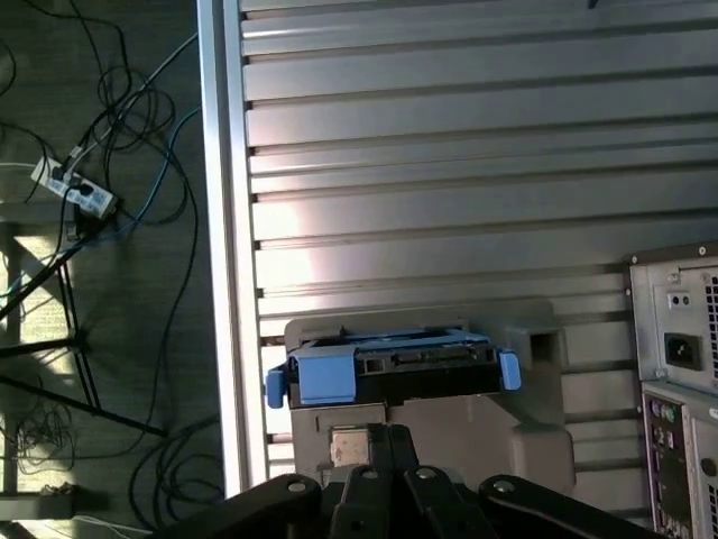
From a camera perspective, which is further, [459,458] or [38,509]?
[38,509]

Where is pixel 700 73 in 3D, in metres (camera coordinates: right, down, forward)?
(0.287, -0.169, 0.369)

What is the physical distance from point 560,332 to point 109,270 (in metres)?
1.205

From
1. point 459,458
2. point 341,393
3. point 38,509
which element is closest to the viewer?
point 341,393

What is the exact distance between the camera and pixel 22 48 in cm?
121.0

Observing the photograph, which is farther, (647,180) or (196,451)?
(196,451)

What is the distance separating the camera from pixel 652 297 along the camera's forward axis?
13.61 inches

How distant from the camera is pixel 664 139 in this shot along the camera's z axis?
14.45 inches

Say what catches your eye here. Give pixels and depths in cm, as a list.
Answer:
- disk (429, 362): 21.0 cm

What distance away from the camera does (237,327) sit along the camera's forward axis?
0.371 metres

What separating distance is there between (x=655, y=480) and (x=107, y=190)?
4.330 feet

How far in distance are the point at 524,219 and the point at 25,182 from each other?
134.4 centimetres

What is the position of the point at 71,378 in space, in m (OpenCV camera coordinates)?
(-0.780, 0.280, 1.190)

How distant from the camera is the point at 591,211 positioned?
36.5 centimetres

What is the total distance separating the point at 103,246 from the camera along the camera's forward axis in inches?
47.19

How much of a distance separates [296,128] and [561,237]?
0.238m

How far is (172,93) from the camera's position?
3.963ft

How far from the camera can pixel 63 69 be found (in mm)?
1209
